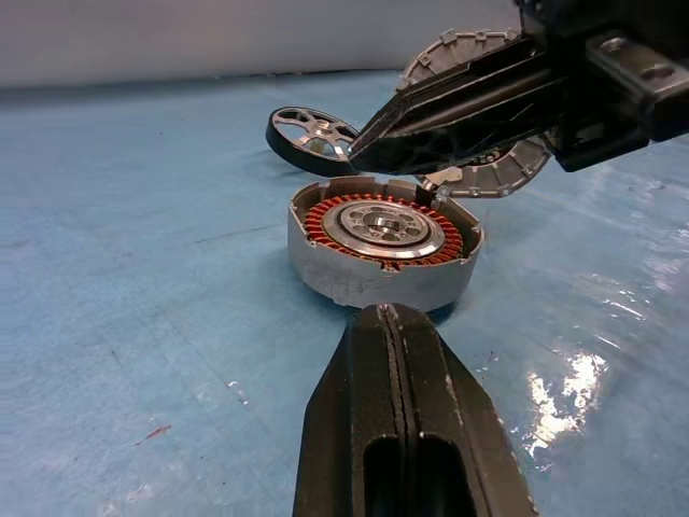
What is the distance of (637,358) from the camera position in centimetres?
18.5

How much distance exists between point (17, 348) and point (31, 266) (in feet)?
0.175

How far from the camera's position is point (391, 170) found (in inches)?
6.47

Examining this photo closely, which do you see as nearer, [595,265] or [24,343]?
[24,343]

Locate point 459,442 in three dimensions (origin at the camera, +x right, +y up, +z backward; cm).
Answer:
(1.6, -2.6, -6.0)

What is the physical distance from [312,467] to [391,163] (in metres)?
0.121

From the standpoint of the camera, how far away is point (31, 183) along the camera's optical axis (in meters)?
0.249

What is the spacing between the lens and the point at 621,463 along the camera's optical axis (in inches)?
5.51

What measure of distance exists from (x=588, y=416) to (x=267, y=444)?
0.380 feet

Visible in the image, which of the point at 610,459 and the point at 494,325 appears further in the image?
the point at 494,325

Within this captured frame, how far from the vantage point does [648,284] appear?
239mm

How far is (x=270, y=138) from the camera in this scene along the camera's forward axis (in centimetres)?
31.5

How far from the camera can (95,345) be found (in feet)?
0.513

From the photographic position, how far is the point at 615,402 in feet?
0.531

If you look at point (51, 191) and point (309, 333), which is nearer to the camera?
point (309, 333)

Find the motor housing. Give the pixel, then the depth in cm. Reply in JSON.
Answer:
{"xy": [383, 241], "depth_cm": 18.4}

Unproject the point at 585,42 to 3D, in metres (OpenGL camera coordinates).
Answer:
(0.075, 0.068, -0.131)
